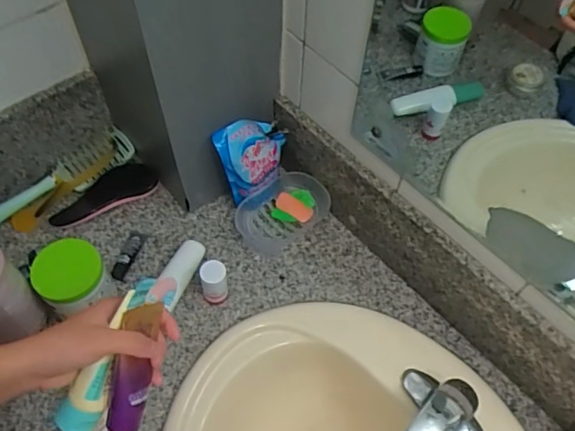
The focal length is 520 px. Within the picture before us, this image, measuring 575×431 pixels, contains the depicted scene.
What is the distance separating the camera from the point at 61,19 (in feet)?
2.384

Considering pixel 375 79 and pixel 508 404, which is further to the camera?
pixel 375 79

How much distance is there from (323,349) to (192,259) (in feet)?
0.758

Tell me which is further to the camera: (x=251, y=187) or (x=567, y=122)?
(x=567, y=122)

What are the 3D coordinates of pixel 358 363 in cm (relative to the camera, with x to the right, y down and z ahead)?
(9.9, 20.5, 72.0)

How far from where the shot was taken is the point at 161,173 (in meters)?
0.871

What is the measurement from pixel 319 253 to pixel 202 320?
20.8cm

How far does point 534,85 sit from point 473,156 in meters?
0.202

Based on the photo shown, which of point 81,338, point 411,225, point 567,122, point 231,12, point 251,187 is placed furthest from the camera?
point 567,122

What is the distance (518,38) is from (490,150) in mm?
358

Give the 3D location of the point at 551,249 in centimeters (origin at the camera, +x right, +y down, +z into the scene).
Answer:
(27.2, 3.5, 53.6)

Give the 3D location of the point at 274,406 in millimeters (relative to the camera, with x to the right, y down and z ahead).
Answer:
(-19, 282, 767)

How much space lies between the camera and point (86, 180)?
0.865 meters

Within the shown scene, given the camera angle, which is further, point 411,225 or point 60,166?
point 60,166

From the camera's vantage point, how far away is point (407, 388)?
0.697 metres

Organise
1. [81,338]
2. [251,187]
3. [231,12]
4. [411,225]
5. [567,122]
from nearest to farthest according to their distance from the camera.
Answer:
[81,338], [231,12], [411,225], [251,187], [567,122]

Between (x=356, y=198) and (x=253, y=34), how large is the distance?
274 millimetres

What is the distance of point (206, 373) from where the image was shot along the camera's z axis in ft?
2.320

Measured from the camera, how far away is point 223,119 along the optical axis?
0.805m

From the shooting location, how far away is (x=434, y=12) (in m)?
0.971

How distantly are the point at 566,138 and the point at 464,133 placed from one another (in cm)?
17.4

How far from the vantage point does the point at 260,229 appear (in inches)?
32.63

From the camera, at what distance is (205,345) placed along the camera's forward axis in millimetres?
734
